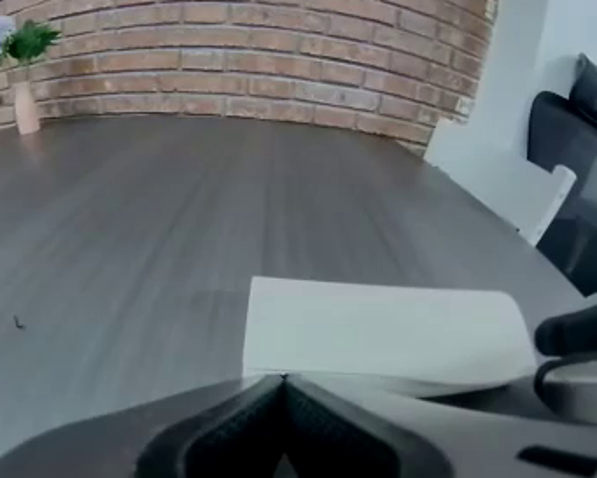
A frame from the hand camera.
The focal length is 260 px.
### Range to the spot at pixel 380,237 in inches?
10.0 inches

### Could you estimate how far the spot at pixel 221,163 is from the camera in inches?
14.1 inches

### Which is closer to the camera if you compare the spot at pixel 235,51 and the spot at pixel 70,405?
the spot at pixel 70,405

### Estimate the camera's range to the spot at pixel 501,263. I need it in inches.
9.9 inches

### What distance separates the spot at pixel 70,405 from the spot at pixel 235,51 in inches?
29.4 inches

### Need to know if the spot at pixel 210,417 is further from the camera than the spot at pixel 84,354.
no

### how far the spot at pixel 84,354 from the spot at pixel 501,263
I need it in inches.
14.4 inches

